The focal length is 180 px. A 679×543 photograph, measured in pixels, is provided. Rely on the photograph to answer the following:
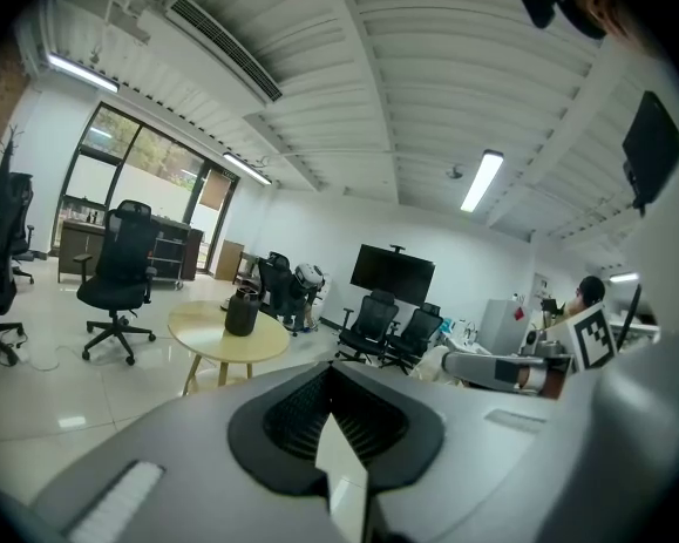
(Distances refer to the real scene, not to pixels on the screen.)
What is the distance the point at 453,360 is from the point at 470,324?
121.63 inches

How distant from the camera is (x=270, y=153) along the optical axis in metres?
3.03

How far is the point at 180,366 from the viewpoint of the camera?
1.03 metres

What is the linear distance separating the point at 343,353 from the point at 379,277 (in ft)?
4.22

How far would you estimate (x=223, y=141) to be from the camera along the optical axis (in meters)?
2.78

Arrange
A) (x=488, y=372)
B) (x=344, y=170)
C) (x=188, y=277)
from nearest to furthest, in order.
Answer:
1. (x=488, y=372)
2. (x=188, y=277)
3. (x=344, y=170)

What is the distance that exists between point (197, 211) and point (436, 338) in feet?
17.96

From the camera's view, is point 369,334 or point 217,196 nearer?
point 369,334

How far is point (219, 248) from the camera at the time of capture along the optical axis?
3766mm

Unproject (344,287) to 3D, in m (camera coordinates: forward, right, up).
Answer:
(3.392, 0.090, -0.316)

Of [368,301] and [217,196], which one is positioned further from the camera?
[217,196]

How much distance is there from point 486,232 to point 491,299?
3.912 feet

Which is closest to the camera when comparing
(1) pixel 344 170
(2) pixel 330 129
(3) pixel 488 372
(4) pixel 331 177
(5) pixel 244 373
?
(3) pixel 488 372

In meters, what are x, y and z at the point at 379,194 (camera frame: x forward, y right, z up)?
(3.457, 0.816, 1.590)

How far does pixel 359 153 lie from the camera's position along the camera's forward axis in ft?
7.04

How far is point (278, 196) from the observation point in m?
4.37

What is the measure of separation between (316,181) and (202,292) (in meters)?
3.25

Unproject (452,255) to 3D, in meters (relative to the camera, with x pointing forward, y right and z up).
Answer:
(2.817, 1.963, 0.301)

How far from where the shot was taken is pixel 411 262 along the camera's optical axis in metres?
2.60

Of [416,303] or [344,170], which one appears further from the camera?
[344,170]

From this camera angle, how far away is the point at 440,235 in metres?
2.93

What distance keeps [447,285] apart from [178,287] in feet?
15.18

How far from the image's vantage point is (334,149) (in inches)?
91.98
